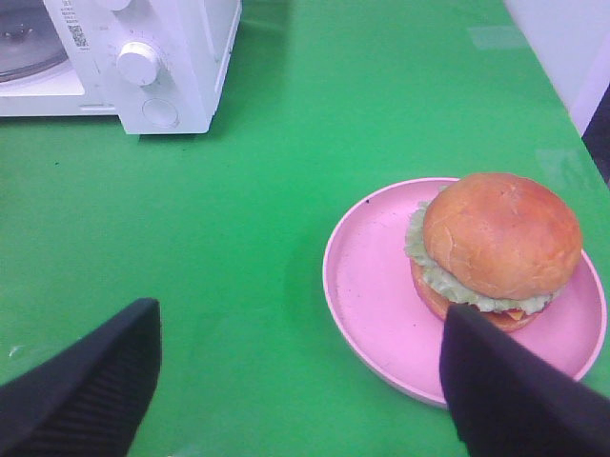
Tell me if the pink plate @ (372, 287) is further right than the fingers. Yes
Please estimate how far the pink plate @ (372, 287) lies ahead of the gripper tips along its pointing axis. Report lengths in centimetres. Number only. 23.7
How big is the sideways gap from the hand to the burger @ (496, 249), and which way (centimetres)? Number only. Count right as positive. +12.1
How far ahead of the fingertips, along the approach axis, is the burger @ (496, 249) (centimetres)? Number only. 16.5
